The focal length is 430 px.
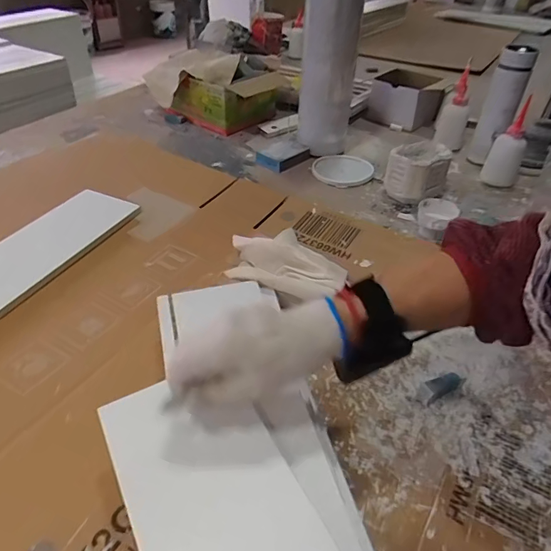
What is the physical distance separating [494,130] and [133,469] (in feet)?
2.93

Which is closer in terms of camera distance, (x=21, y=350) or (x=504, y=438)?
(x=504, y=438)

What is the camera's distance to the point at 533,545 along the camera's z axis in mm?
362

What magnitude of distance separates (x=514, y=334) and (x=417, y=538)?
195 millimetres

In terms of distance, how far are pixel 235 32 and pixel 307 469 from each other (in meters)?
1.58

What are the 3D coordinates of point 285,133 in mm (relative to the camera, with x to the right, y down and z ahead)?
(24, -332, 990)

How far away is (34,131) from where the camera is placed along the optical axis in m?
0.95

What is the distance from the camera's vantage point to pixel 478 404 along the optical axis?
18.24 inches

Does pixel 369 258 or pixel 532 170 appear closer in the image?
pixel 369 258

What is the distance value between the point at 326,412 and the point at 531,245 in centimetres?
25.9

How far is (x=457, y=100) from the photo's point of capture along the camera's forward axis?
0.90m

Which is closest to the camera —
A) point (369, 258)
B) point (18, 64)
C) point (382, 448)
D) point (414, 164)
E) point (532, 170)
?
point (382, 448)

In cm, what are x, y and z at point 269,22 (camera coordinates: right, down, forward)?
(-2.1, -88.5, 148.9)

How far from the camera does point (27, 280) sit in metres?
0.66

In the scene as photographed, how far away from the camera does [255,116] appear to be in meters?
1.04

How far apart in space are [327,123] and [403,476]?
816 millimetres

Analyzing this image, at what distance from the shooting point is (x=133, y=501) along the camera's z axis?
0.32m

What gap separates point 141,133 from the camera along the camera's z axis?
3.466 feet

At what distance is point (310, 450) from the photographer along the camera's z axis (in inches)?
14.19

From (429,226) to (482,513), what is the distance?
0.43 metres

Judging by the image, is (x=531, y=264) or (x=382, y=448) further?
(x=382, y=448)

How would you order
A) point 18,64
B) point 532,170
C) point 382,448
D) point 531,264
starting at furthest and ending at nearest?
point 18,64 > point 532,170 > point 382,448 > point 531,264

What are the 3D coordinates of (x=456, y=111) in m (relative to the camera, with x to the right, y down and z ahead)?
(0.392, -0.354, 0.920)
